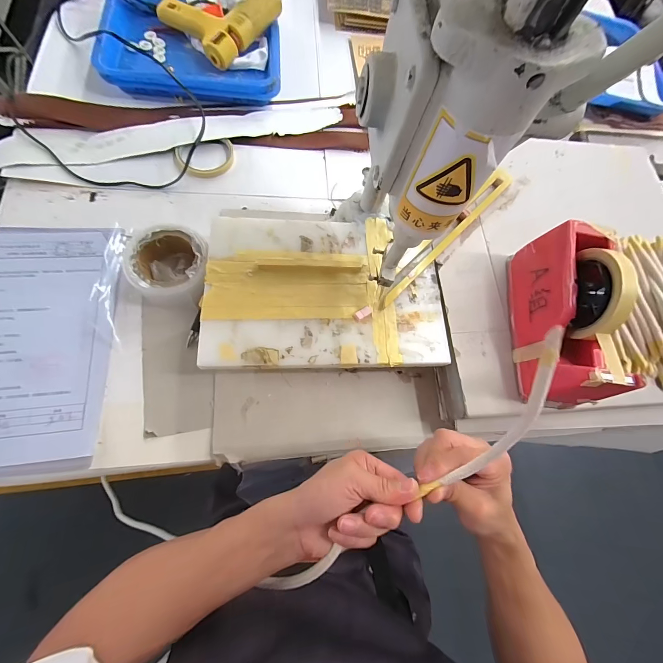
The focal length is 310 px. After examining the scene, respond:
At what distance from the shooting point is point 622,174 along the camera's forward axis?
535 millimetres

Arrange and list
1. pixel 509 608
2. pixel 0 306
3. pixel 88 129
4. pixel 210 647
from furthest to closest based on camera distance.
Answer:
pixel 88 129 > pixel 0 306 > pixel 509 608 > pixel 210 647

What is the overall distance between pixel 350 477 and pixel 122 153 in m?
0.56

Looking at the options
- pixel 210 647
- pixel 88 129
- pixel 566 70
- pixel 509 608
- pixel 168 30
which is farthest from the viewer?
pixel 168 30

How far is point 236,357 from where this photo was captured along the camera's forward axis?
354mm

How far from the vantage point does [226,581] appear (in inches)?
10.93

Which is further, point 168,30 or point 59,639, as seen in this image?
point 168,30

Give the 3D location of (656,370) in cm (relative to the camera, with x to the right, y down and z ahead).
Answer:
(41.7, 4.9, 40.0)

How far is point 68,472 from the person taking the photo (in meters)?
0.35

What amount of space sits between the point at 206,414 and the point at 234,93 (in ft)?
1.69

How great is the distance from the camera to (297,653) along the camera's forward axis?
0.819ft

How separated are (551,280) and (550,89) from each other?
0.25m

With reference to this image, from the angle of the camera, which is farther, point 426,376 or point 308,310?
point 426,376

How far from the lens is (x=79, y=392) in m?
0.38

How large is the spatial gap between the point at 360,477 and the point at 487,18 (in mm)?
311

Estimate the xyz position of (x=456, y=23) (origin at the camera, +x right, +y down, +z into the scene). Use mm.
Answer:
(58, -142, 144)

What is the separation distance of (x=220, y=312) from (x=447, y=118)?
291 millimetres

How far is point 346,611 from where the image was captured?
0.32 metres

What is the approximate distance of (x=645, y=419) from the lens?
21.47 inches

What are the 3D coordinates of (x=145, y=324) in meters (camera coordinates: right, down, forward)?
(-0.244, -0.009, 0.408)

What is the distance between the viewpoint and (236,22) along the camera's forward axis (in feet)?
1.67

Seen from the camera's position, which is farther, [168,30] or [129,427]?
[168,30]

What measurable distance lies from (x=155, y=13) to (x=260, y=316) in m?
0.59
